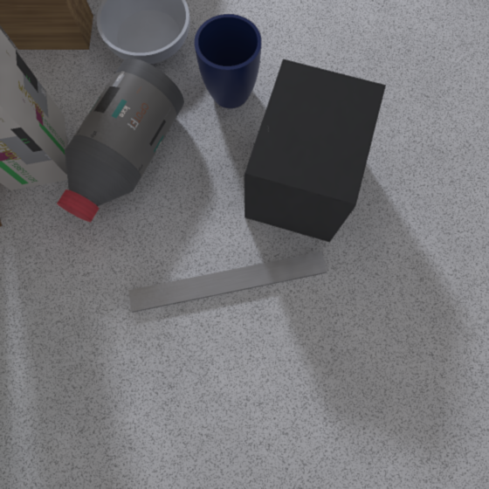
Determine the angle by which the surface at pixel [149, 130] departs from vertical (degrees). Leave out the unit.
30

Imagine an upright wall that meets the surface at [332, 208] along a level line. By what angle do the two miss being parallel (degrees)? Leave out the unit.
0

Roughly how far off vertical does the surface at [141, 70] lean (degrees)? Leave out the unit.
87

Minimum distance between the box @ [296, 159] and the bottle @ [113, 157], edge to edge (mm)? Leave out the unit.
82

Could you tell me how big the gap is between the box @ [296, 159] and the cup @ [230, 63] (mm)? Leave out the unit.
28

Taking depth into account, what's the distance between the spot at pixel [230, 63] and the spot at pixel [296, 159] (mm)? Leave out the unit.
167

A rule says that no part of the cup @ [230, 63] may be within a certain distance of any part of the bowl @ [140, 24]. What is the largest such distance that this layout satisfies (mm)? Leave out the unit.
34

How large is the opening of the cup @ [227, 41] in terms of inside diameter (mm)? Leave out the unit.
50

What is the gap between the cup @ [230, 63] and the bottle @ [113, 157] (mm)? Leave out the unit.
24

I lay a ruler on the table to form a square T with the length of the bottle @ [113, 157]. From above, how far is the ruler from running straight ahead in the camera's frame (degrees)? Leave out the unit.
65

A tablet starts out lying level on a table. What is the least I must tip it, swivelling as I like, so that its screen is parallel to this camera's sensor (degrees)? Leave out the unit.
16

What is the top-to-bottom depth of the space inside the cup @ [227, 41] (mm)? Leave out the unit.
65

